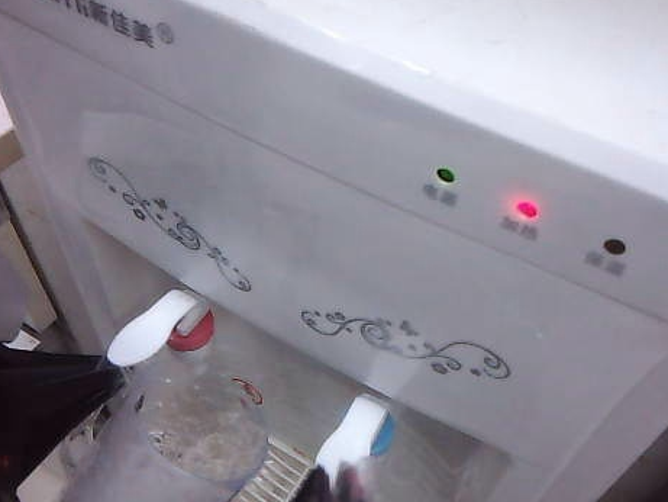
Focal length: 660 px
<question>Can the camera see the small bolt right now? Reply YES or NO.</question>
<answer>NO</answer>
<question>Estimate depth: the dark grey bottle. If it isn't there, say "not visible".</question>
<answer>not visible</answer>
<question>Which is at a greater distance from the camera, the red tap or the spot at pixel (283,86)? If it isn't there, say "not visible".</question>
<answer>the red tap</answer>
